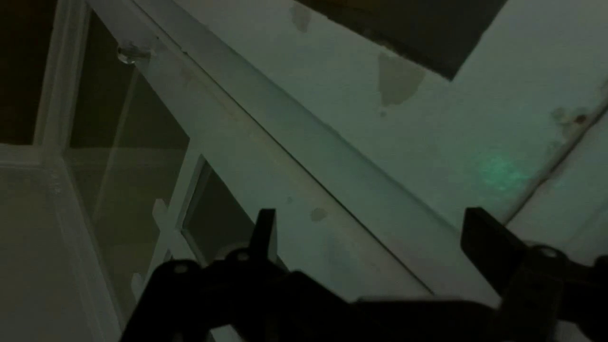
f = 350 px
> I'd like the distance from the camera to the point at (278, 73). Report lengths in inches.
10.7 in
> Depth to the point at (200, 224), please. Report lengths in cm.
38.4 cm
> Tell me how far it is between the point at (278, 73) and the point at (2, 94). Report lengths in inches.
35.3 in
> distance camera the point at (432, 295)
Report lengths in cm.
20.7 cm
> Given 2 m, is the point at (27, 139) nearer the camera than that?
yes
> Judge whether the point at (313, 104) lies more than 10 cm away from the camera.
yes
